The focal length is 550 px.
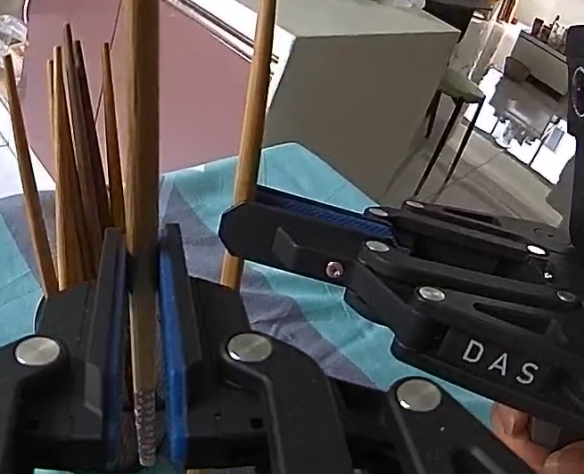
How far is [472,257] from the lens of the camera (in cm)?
18.8

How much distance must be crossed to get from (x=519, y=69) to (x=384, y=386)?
4.535 m

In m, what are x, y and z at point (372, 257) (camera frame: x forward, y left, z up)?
(0.151, -0.022, -0.006)

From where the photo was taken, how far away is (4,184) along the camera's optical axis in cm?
137.9

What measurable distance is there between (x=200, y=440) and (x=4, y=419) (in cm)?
2.6

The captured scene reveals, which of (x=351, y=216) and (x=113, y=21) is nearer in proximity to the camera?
(x=351, y=216)

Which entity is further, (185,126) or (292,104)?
(185,126)

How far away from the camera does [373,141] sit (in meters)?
1.077

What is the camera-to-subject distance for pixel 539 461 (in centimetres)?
16.7

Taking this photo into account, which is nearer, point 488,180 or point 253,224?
point 253,224

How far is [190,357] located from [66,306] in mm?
27

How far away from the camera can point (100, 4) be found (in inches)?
38.52

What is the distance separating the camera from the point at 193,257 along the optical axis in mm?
428

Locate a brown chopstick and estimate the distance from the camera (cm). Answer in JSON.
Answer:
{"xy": [140, 80], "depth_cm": 9.9}

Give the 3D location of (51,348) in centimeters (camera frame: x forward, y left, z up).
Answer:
(7.7, 3.5, -1.8)

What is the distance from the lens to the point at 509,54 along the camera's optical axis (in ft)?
14.500

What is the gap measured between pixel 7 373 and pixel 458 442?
0.207 ft

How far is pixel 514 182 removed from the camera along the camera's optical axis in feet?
10.919
